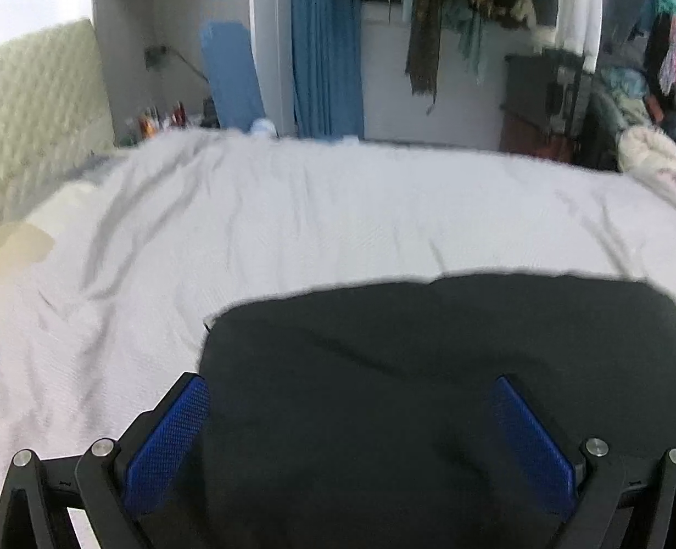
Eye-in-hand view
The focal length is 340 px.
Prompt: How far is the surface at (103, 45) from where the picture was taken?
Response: 72.9 cm

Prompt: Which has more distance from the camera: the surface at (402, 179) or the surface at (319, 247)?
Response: the surface at (402, 179)

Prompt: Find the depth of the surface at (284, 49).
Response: 150.5 cm

